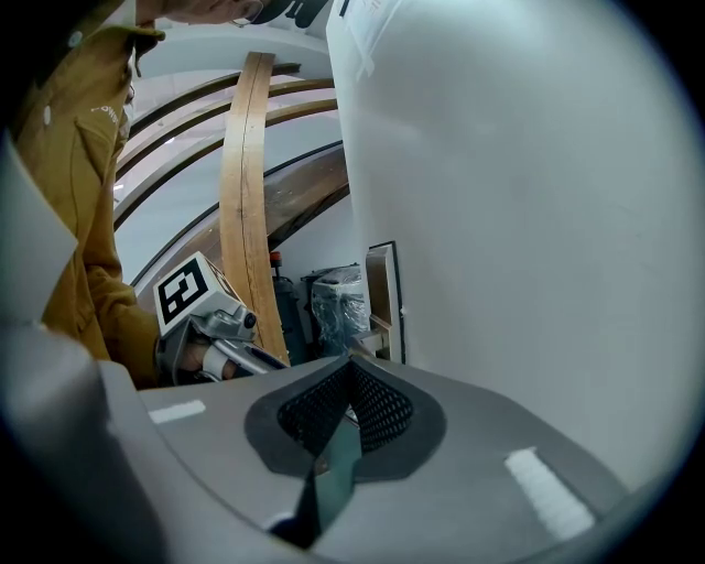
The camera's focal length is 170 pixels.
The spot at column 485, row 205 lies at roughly 8.2 centimetres from the camera.
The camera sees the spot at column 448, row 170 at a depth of 9.8 centimetres.
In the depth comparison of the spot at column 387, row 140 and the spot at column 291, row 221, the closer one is the spot at column 387, row 140.
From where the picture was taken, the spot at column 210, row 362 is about 11.7 centimetres away.
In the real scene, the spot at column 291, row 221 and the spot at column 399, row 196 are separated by 65.3 centimetres, point to point.
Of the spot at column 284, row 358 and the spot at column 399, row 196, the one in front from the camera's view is the spot at column 399, row 196.
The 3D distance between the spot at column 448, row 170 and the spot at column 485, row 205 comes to 3.9 centimetres.
